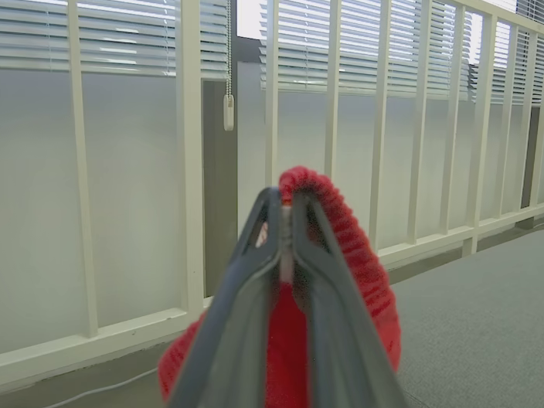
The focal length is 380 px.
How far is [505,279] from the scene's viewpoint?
0.740 meters

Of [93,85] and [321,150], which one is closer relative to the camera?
[93,85]

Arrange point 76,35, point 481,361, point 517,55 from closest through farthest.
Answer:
1. point 481,361
2. point 76,35
3. point 517,55

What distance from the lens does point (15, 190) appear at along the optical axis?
31.42 inches

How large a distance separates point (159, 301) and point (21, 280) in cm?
33.4

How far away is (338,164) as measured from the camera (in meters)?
1.209

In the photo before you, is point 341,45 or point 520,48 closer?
point 341,45

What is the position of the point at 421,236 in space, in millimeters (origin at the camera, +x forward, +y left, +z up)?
(1394, -548, -116)

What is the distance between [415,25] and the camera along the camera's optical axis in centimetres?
118.4

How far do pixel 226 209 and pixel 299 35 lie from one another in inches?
19.52

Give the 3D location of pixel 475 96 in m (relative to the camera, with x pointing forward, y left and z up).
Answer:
(1.440, -0.795, 0.421)

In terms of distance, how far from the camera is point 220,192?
101.7 cm

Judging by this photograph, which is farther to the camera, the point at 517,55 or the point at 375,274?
the point at 517,55

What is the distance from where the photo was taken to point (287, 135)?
1113 millimetres

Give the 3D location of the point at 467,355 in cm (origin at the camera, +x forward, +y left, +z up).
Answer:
(52.8, -26.9, -20.9)

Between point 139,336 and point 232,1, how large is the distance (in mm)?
758

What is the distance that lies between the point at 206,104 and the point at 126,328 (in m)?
0.544

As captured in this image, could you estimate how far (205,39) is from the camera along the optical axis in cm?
83.7

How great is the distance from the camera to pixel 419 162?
120.6cm

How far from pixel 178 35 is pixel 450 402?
741mm

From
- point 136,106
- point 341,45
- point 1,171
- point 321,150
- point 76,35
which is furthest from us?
point 321,150

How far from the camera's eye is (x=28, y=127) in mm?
784

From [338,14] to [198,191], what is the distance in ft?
1.910
